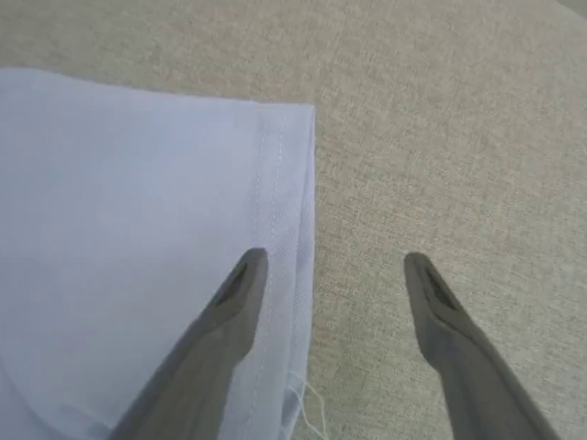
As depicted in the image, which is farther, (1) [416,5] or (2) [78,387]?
(1) [416,5]

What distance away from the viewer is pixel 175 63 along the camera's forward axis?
0.15 meters

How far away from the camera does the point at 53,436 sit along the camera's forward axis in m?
0.12

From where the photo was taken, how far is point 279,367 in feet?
0.43

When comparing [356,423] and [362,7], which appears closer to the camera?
[356,423]

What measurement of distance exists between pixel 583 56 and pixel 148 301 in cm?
26.5

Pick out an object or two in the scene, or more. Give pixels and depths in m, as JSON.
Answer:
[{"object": "sleeve hem", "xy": [286, 208], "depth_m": 0.141}]

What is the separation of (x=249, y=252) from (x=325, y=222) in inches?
1.94

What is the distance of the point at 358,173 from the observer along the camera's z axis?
0.15m

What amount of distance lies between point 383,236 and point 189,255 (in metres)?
0.08

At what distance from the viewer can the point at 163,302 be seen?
129 mm

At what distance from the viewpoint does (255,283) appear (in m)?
0.10

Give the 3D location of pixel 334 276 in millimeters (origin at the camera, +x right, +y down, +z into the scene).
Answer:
(17, 23, 140)

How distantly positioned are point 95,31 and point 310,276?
134 millimetres

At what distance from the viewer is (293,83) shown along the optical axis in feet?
0.51

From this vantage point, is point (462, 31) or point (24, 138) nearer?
point (24, 138)

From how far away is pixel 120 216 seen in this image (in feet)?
0.43

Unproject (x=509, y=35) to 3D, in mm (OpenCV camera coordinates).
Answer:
(121, -104, 183)
